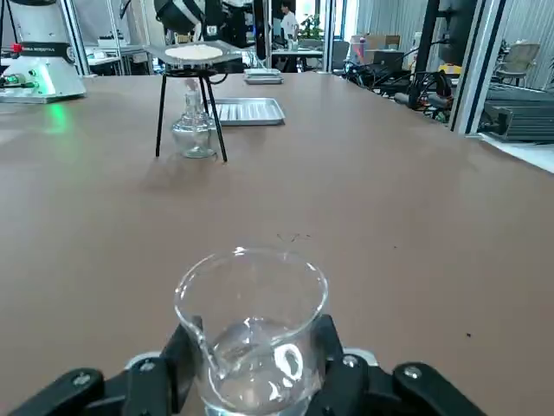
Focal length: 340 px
Operator: I need to know: is the spot at pixel column 525, row 222 nearer the camera than the spot at pixel column 493, row 380 is?
Robot: nope
Operator: The spot at pixel column 161, row 342 or the spot at pixel column 293, row 220: which one is farther away from the camera?
Robot: spot at pixel column 293, row 220
Operator: Tell which is farther away: the spot at pixel column 42, row 76 or the spot at pixel column 117, row 132.
Robot: spot at pixel column 42, row 76
Operator: Range to the spot at pixel column 207, row 50? Use centimeters. Number only.
Robot: 47.1
Operator: The spot at pixel column 42, row 76 is how far from the spot at pixel column 117, row 132? Use centimeters. Number only.
Robot: 46.8
